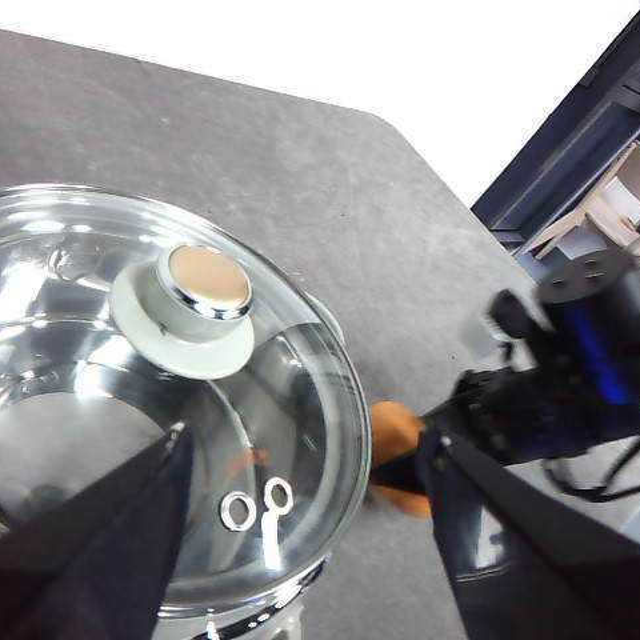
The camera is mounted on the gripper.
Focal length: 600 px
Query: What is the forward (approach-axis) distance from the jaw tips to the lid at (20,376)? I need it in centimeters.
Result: About 21.4 cm
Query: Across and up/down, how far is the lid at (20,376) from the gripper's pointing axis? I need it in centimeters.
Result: Left 16.7 cm, down 8.3 cm
